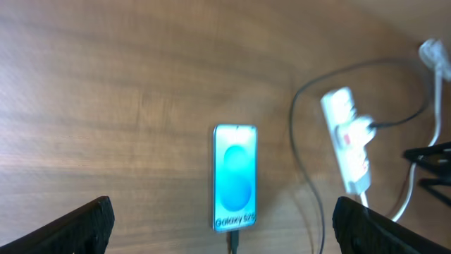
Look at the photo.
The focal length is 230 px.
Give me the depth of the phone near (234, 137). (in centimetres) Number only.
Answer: 33.2
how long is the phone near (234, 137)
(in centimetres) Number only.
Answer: 14.9
